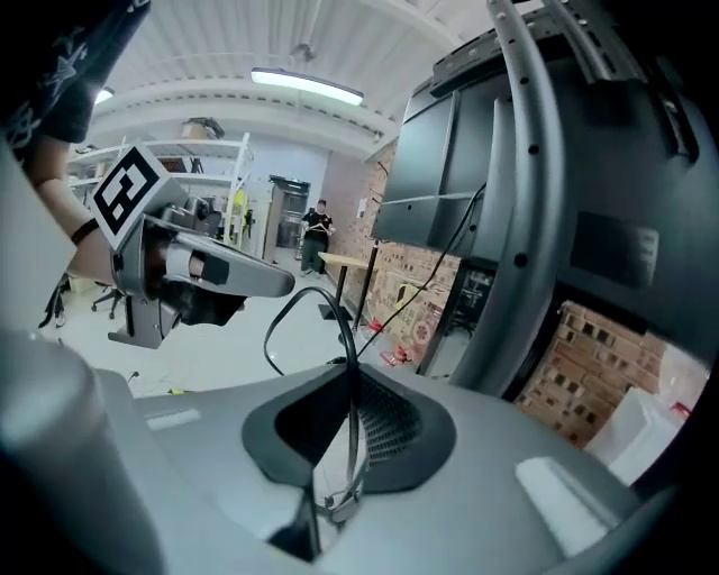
Query: Check whether the distance from the camera to pixel (261,346) exceeds 0.6 metres. Return a boolean.
Result: True
Query: How far into the scene is pixel (269,343), counting from the camera? (Unit: metres) Reply in plain English.
Result: The picture puts pixel (269,343) at a depth of 1.26 metres.
Query: Work out how far pixel (398,186) is from the camera's viewpoint. (Unit: metres) Reply in plain English.
Result: The distance between the lens and pixel (398,186) is 0.46 metres.
Query: is pixel (297,200) closer than 3 metres to the camera
Return a boolean.
Result: False
Query: what is distance between pixel (261,346) and pixel (348,129)
(Unit: metres) Reply in plain English.
Result: From pixel (261,346) to pixel (348,129) it is 3.08 metres.
